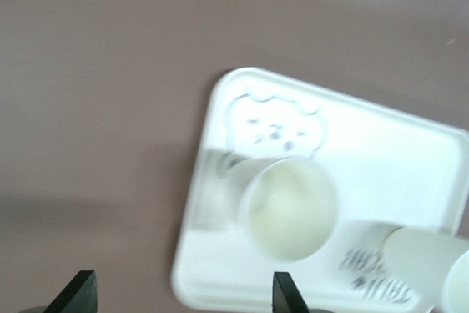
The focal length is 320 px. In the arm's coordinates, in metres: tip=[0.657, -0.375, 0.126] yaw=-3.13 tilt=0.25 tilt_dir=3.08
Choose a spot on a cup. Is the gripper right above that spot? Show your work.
Cup: at (431, 260)
Going straight down, the gripper lands at: (158, 225)
Offset right in the image ≈ 0.240 m
Offset up in the image ≈ -0.039 m
Image right, in the arm's axes = (cos(yaw), sin(yaw)) = (cos(-3.13), sin(-3.13)) = (-1.000, -0.012)
Image up, in the arm's axes = (-sin(yaw), cos(yaw)) = (0.012, -1.000)
Move = offset right × image right + offset up × image up = 0.240 × (-1.000, -0.012) + (-0.039) × (0.012, -1.000) = (-0.240, 0.036) m
New position = tip + move = (0.657, -0.375) + (-0.240, 0.036) = (0.417, -0.339) m
Length of the move = √((-0.240)² + 0.036²) = 0.243 m
Lined up (within 0.02 m)? 0.243 ≥ 0.02, so no
